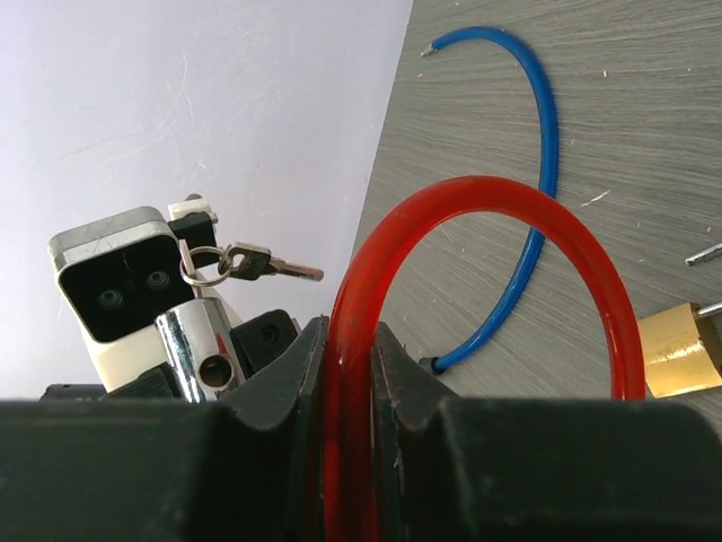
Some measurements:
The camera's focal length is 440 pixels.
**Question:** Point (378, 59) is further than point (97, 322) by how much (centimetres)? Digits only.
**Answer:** 55.2

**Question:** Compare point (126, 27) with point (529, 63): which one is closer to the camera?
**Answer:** point (529, 63)

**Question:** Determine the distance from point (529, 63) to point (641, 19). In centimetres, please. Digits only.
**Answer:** 9.7

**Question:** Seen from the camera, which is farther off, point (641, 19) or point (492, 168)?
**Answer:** point (492, 168)

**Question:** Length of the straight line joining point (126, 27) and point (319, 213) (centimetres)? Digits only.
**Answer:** 38.4

